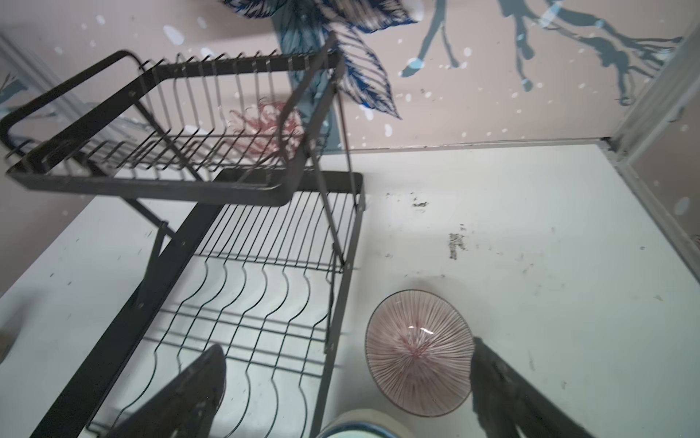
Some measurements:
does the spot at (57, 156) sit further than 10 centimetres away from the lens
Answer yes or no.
Yes
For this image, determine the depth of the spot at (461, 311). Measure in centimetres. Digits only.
32.9
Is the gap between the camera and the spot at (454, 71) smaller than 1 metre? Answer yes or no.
Yes
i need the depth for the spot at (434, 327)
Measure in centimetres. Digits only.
30.2
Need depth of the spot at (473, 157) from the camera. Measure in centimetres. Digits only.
49.6
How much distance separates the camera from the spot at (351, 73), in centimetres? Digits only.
48.2
